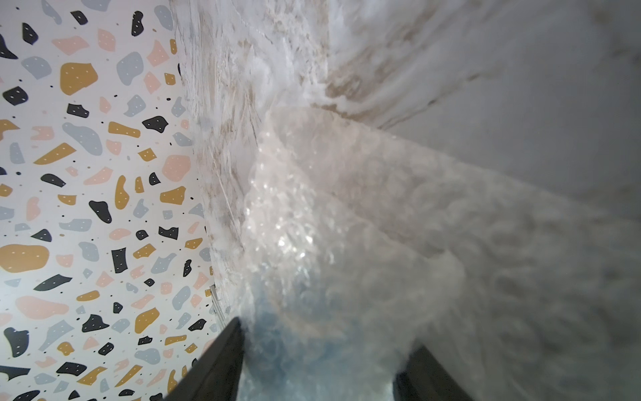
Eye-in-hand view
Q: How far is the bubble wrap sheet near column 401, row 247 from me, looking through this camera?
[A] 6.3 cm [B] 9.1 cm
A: [B] 9.1 cm
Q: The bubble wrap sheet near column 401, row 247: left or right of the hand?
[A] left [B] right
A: [B] right
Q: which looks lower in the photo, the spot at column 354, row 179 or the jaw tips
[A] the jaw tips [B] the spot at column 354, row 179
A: [A] the jaw tips
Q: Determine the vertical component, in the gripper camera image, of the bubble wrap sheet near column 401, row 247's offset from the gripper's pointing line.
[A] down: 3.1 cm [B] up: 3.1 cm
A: [B] up: 3.1 cm
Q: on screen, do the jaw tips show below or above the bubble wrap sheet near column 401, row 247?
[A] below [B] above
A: [A] below
